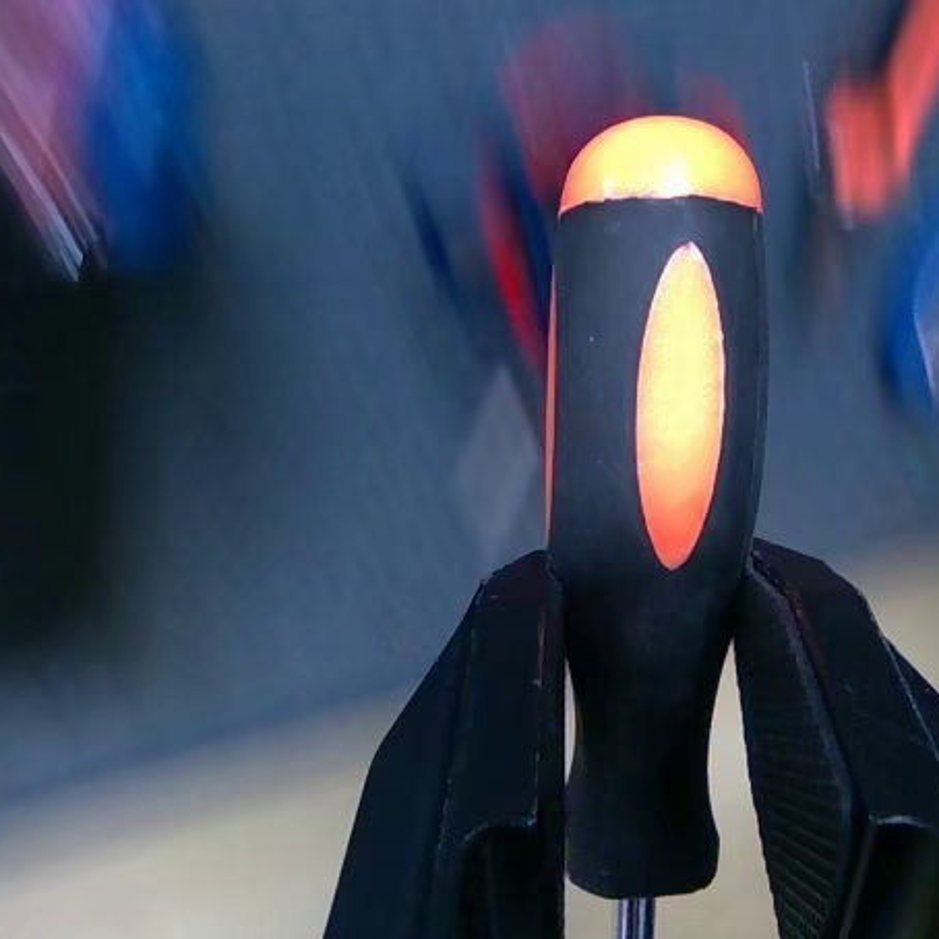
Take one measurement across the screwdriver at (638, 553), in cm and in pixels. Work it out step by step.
Real span ≈ 2.2 cm
Edge pixels: (549, 550), (747, 558)
Span in the image = √((747 - 549)² + (558 - 550)²) = 198 px
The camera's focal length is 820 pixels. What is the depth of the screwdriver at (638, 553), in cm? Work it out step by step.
Distance from the camera = focal length · real span / span in the image = 820 · 2.2 / 198 = 9.1 cm
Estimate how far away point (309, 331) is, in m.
0.275
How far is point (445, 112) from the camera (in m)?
0.255
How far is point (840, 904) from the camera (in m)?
0.063
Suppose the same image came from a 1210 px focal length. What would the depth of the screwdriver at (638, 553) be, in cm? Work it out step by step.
Distance from the camera = focal length · real span / span in the image = 1210 · 2.2 / 198 = 13.4 cm
